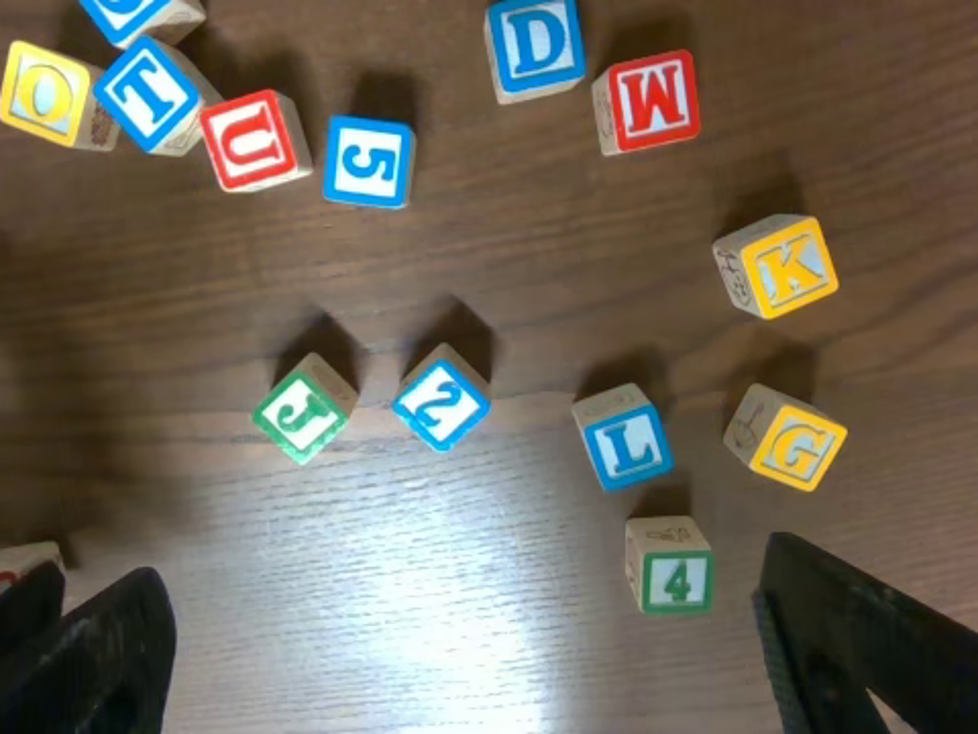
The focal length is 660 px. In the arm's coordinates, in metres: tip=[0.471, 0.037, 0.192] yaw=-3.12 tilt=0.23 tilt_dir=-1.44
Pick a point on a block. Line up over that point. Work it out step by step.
Block: at (787, 441)
Where the gripper would land: (457, 364)
Error right in the picture ≈ 0.133 m
Error up in the picture ≈ -0.030 m
Picture right, in the arm's axes = (cos(yaw), sin(yaw)) = (cos(-3.12), sin(-3.12)) = (-1.000, -0.022)
Picture up, in the arm's axes = (-sin(yaw), cos(yaw)) = (0.022, -1.000)
Move = error right * picture right + error up * picture up = 0.133 * (-1.000, -0.022) + (-0.030) * (0.022, -1.000) = (-0.134, 0.027) m
Target = tip + move = (0.471, 0.037) + (-0.134, 0.027) = (0.337, 0.064) m
Distance to move = sqrt((-0.134)^2 + 0.027^2) = 0.137 m
Lined up before moving (within 0.02 m)? 0.137 >= 0.02, so no
